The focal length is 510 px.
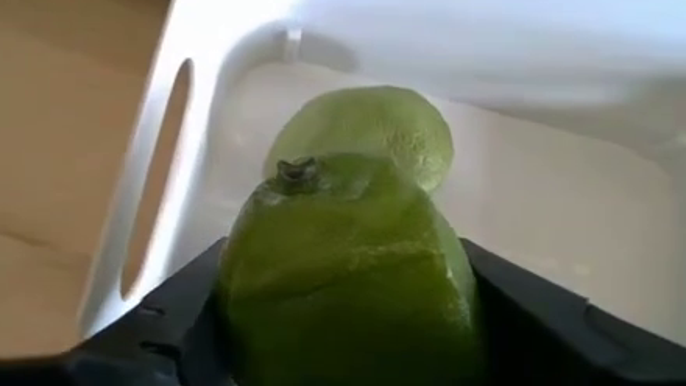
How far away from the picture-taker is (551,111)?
18.6 centimetres

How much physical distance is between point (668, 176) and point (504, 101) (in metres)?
0.063

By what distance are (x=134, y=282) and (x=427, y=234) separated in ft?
0.392

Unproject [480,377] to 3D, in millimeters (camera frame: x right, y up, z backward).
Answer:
(21, -28, -80)

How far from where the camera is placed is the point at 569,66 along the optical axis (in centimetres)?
15.9

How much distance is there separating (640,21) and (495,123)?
0.062 meters

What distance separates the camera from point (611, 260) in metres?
0.191

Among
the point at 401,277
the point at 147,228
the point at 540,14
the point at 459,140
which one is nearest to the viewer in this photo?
the point at 401,277

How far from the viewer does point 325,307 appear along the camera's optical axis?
7.1 cm

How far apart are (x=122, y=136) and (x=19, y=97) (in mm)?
39

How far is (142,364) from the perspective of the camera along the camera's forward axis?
0.056 metres

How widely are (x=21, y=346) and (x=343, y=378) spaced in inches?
5.36

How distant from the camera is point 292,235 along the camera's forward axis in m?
0.074

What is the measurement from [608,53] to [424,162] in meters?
0.060

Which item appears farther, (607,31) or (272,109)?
(272,109)

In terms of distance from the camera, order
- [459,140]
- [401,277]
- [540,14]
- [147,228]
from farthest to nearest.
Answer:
[459,140] → [147,228] → [540,14] → [401,277]

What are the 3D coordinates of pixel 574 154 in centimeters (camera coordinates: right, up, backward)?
(8.5, 1.4, -19.6)

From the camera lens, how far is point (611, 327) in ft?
0.238

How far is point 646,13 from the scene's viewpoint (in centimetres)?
13.7

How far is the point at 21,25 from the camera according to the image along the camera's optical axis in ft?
0.565

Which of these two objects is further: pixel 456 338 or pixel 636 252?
pixel 636 252

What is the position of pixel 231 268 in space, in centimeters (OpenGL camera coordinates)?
(-1.7, -1.2, -7.7)
